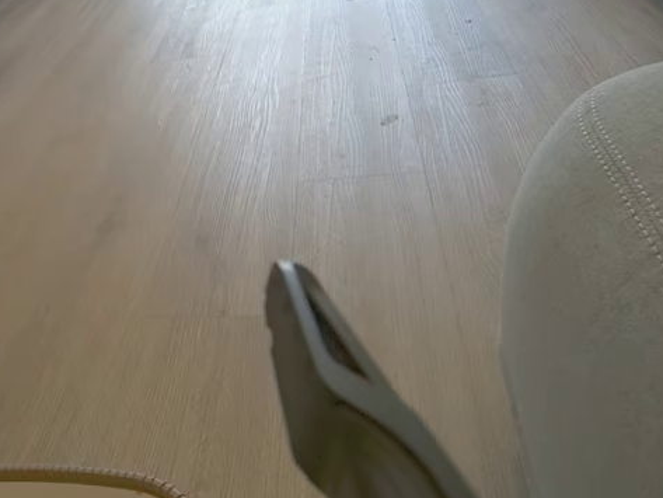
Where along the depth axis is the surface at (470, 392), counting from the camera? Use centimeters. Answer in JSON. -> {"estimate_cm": 74.5}
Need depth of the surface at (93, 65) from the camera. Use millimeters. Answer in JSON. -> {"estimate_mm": 1550}
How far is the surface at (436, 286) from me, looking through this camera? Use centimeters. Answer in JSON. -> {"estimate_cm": 86.3}
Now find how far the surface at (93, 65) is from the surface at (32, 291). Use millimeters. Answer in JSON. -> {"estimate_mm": 834}
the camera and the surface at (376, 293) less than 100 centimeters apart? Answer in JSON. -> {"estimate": true}
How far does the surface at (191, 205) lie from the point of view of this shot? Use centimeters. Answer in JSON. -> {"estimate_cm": 103.8}
